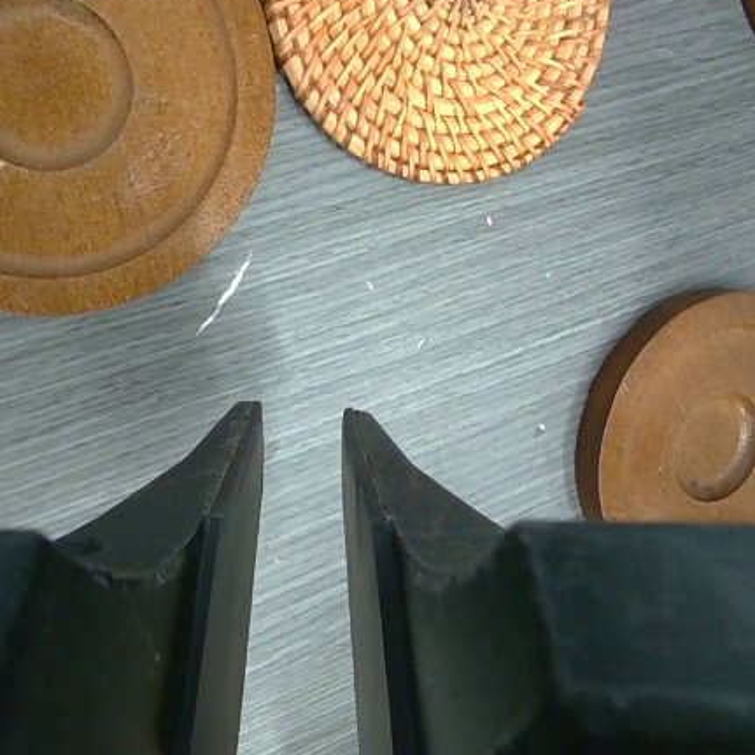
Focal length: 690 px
Thinking about the smaller dark coaster near (710, 410), would the large brown coaster near (13, 93) need to go farther away from the camera or closer to the camera to end up in the same spot?
Answer: Farther
Tell me whether the smaller dark coaster near (710, 410) is left or right of the large brown coaster near (13, 93) in the image.
Answer: Right
Measured directly from the gripper's fingertips, is the woven coaster near (440, 32) more than 70mm away?
Answer: Yes
